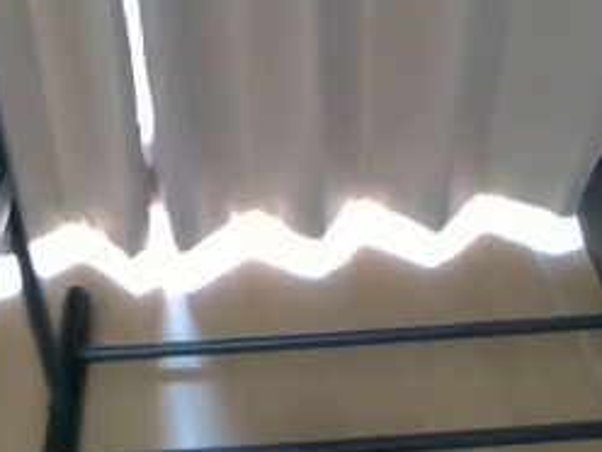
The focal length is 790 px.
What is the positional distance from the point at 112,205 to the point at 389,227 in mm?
399

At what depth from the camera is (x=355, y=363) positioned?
3.305 ft

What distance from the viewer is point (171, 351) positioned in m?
1.006

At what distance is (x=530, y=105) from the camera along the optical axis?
3.495 feet

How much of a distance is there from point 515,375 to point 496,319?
0.089 metres

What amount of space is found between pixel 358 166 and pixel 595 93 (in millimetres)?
318

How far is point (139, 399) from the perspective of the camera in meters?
0.958

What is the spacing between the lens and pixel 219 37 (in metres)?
0.958

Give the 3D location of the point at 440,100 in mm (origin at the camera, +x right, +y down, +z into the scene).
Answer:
(173, -161, 1025)

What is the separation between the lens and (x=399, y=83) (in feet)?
3.364

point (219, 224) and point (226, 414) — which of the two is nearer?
point (226, 414)

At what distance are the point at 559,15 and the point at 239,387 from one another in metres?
0.600

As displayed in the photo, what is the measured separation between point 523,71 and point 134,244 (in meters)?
0.570

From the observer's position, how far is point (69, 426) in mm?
909

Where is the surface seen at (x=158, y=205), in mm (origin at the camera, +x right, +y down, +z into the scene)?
(-202, -30, 1090)

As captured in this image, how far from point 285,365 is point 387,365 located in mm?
128

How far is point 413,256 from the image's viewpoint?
1.153 m

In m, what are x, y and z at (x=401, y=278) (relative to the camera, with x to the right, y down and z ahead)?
(0.136, 0.072, 1.120)

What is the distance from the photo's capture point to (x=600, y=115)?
3.516 feet

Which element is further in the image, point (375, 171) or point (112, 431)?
point (375, 171)
